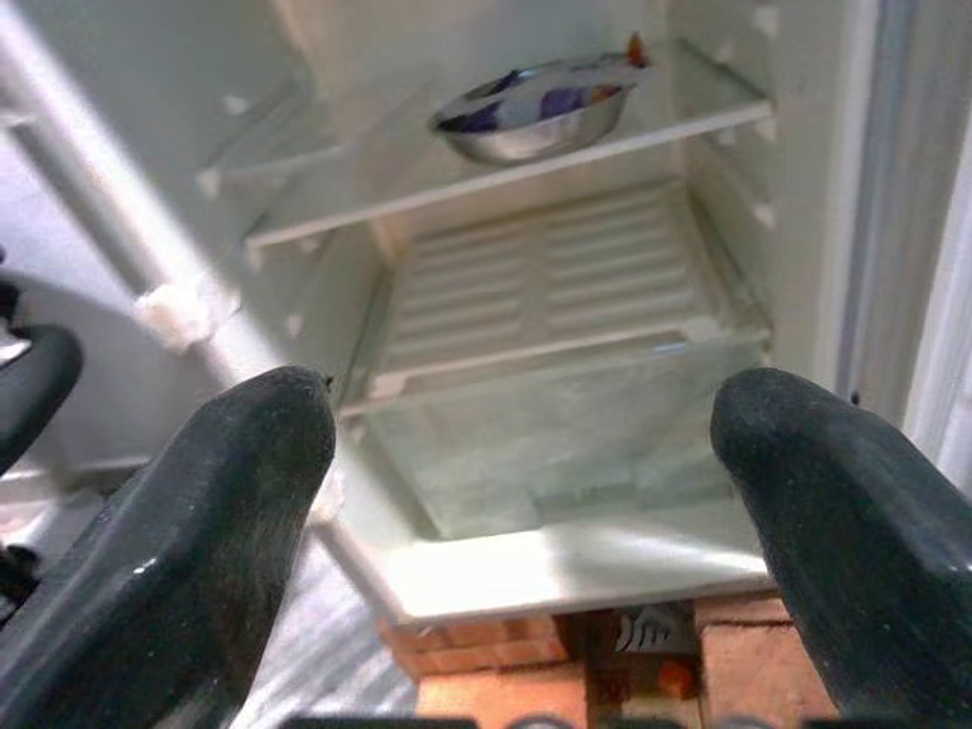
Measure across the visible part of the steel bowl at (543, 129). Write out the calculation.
Real span ≈ 11.9 cm
Edges: (448, 144), (618, 118)
Span in the image = √((618 − 448)² + (144 − 118)²) = 172 px
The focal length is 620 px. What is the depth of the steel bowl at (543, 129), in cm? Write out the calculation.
Distance = focal length × real span ÷ span in the image = 620 × 11.9 ÷ 172 = 42.9 cm
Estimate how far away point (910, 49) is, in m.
0.255
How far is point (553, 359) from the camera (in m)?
0.540
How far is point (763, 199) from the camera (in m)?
0.447
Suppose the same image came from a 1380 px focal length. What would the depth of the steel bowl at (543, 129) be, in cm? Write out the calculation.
Distance = focal length × real span ÷ span in the image = 1380 × 11.9 ÷ 172 = 95.5 cm
